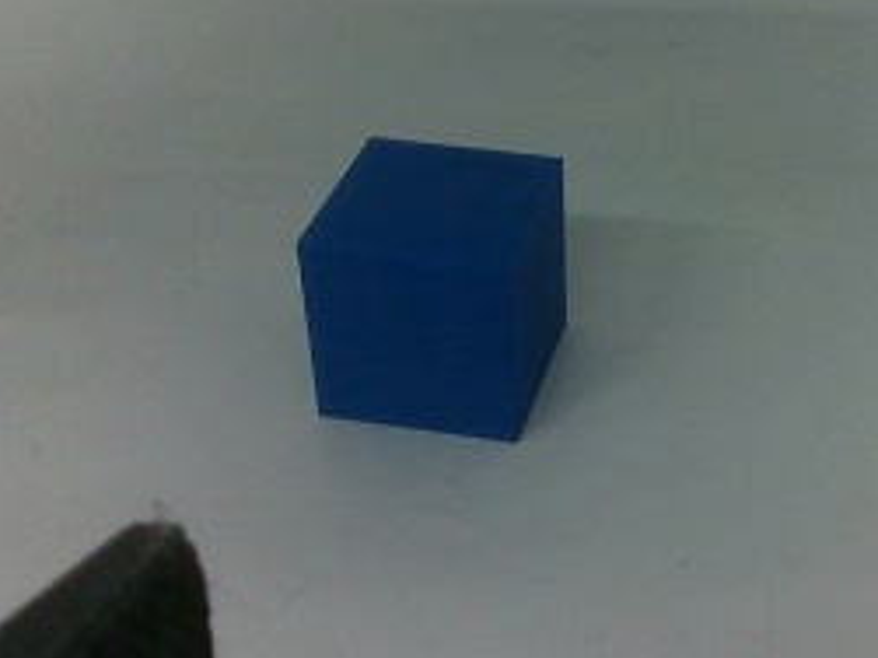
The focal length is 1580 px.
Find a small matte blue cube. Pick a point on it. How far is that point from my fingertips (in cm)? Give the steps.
Where the fingertips would meet: pixel (700, 642), depth ≈ 11.9 cm
Small matte blue cube: pixel (439, 229), depth ≈ 36.1 cm
Forward = object depth - fingertip depth = 36.1 - 11.9 = 24.2 cm
Right of the fingertips ≈ -4.6 cm
Down from the fingertips ≈ -3.0 cm
Straight-line distance = sqrt(forward^2 + right^2 + down^2) = sqrt(24.2^2 + (-4.6)^2 + (-3.0)^2) = 24.8 cm
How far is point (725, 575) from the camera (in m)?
0.35
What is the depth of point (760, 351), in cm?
42.1
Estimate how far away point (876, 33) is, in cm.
58.0
